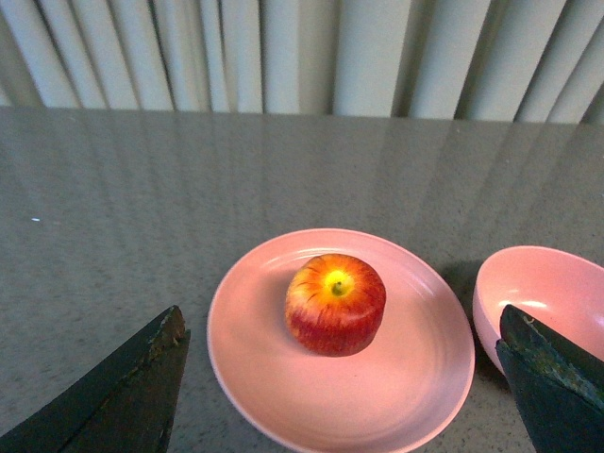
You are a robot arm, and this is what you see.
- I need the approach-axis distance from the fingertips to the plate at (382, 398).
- 91mm
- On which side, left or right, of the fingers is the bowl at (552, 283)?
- right
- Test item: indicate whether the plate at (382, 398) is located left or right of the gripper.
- right
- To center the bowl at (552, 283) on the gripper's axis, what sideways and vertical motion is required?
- 205mm to the right / 127mm down
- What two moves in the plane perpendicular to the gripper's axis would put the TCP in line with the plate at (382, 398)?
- 48mm to the right / 163mm down
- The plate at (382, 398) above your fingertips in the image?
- no
